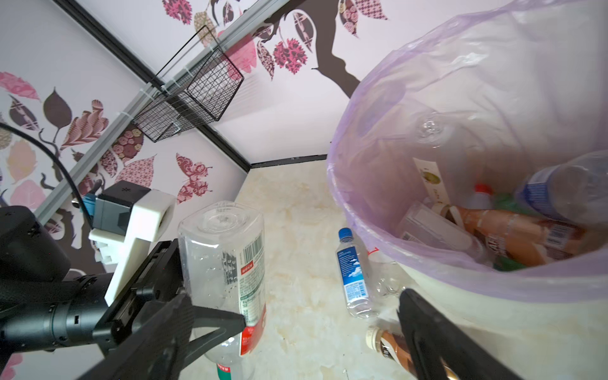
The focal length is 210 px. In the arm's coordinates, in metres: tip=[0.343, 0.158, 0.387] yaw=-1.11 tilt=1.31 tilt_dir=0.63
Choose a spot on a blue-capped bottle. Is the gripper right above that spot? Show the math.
Blue-capped bottle: pixel (359, 306)
Spot straight below the gripper: (429, 377)
Error right in the image ~ -0.068 m
Error up in the image ~ 0.088 m
Image right, in the arm's axes = (cos(yaw), sin(yaw)) = (cos(-1.11), sin(-1.11)) = (0.445, -0.896)
Image up, in the arm's axes = (-sin(yaw), cos(yaw)) = (0.896, 0.445)
Move = error right * image right + error up * image up = -0.068 * (0.445, -0.896) + 0.088 * (0.896, 0.445) = (0.049, 0.100) m
Target = tip + move = (0.343, 0.158) + (0.049, 0.100) = (0.392, 0.258) m
Length of the move = sqrt(0.049**2 + 0.100**2) = 0.111 m
Lined up (within 0.02 m)? 0.111 >= 0.02, so no
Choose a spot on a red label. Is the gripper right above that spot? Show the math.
Red label: pixel (252, 333)
Spot straight below the gripper: (429, 377)
Error right in the image ~ -0.102 m
Error up in the image ~ 0.016 m
Image right, in the arm's axes = (cos(yaw), sin(yaw)) = (cos(-1.11), sin(-1.11)) = (0.445, -0.896)
Image up, in the arm's axes = (-sin(yaw), cos(yaw)) = (0.896, 0.445)
Move = error right * image right + error up * image up = -0.102 * (0.445, -0.896) + 0.016 * (0.896, 0.445) = (-0.031, 0.099) m
Target = tip + move = (0.343, 0.158) + (-0.031, 0.099) = (0.312, 0.257) m
Length of the move = sqrt((-0.031)**2 + 0.099**2) = 0.104 m
Lined up (within 0.02 m)? 0.104 >= 0.02, so no
